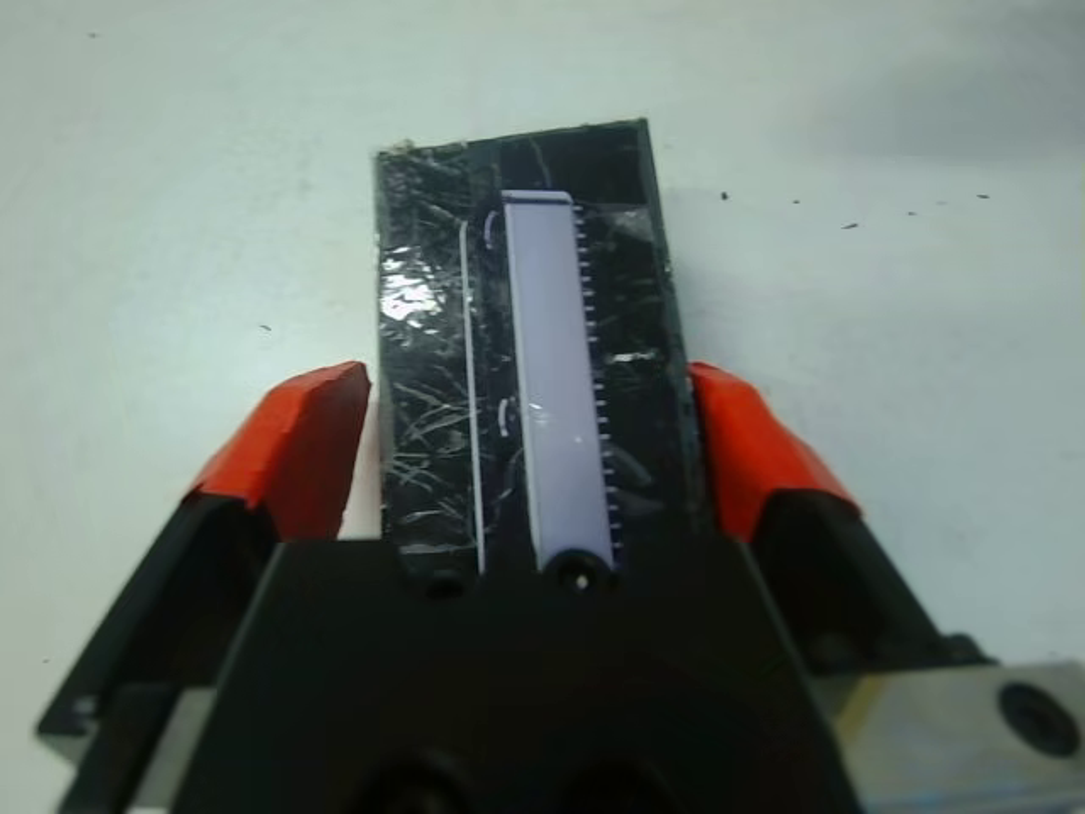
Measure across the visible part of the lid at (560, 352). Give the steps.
True size ≈ 6.0 cm
Opposite edges: (383, 372), (682, 339)
Apparent size = √((682 - 383)² + (372 - 339)²) = 301 px
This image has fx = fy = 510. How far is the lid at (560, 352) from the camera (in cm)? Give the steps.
Depth = focal length · true size / apparent size = 510 · 6.0 / 301 = 10.2 cm
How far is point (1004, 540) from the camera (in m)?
0.120
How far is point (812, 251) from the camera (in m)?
0.149
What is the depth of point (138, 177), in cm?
17.7
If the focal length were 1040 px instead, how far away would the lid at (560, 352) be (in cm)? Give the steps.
Depth = focal length · true size / apparent size = 1040 · 6.0 / 301 = 20.7 cm
